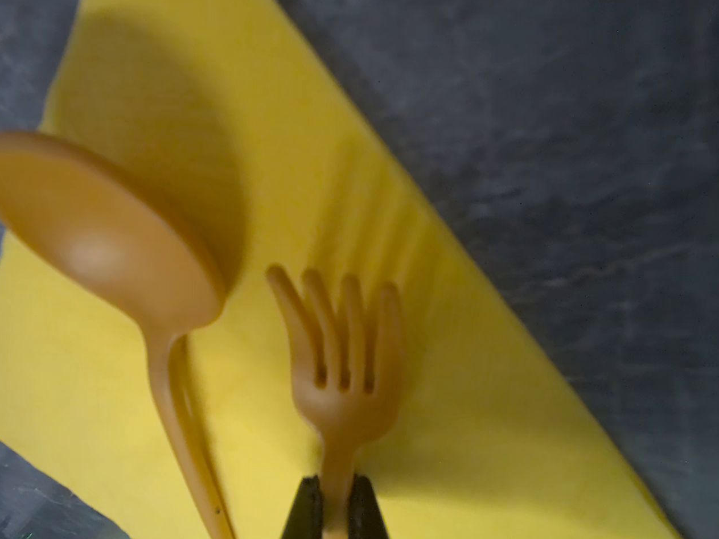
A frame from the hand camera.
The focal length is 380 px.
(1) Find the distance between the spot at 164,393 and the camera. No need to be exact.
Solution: about 4 inches
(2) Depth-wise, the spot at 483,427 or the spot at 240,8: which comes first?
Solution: the spot at 240,8
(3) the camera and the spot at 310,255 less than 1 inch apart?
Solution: nope
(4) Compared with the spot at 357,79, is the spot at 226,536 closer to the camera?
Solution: nope
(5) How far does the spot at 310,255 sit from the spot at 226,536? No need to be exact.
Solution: about 5 inches
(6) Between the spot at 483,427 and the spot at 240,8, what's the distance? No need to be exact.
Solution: about 3 inches
